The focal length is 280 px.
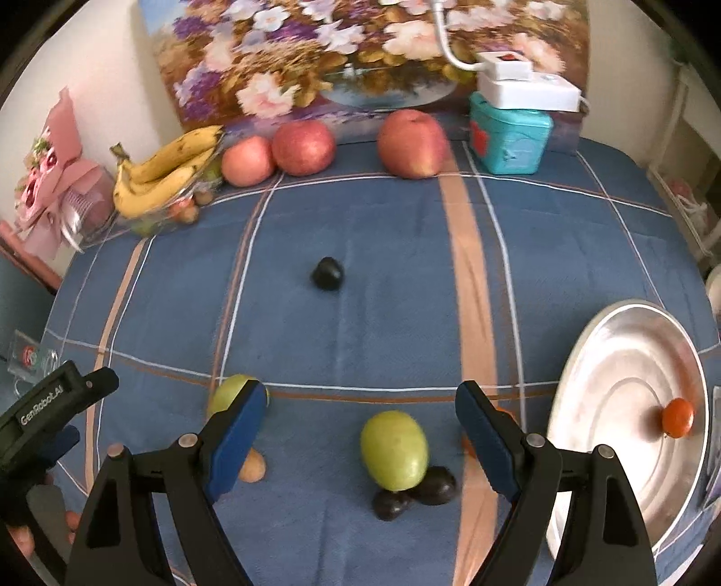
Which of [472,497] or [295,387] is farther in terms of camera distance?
[295,387]

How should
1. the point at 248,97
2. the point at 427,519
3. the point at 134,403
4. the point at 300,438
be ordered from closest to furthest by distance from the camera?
the point at 427,519, the point at 300,438, the point at 134,403, the point at 248,97

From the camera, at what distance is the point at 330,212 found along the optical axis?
265mm

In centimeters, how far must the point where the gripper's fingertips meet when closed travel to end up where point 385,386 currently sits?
6.3

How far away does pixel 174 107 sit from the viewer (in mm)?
259

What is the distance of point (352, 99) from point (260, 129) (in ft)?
0.439

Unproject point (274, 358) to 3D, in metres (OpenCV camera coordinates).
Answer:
(-0.067, 0.038, 0.210)

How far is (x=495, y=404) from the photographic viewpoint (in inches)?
6.63

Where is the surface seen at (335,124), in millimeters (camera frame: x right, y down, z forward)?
(-31, -244, 306)

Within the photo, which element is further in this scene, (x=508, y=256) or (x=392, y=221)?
(x=392, y=221)

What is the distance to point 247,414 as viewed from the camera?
0.295ft

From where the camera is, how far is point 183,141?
0.810ft

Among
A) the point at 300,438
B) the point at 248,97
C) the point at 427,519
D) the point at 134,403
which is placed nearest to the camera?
the point at 427,519

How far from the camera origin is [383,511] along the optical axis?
13.7 centimetres

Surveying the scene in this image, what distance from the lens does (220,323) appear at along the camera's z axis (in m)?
0.232

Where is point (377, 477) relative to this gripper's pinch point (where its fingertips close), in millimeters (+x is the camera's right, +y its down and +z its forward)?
(9, 62, 11)

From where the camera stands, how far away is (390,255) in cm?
23.1

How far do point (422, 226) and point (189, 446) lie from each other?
235mm

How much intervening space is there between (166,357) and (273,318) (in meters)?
0.129

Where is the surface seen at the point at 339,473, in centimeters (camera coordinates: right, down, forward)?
(-1.4, 11.2, 16.6)

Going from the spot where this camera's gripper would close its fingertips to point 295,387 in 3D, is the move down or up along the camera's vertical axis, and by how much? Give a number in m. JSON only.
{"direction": "down", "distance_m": 0.022}

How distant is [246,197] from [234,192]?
3.0 centimetres

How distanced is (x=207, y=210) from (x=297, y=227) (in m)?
0.159

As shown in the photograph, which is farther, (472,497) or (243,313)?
(243,313)

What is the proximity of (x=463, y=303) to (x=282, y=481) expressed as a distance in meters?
0.189

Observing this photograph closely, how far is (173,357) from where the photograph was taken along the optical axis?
0.225 meters

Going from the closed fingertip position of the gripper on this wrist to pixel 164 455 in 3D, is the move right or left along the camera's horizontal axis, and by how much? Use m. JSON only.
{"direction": "left", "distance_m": 0.059}
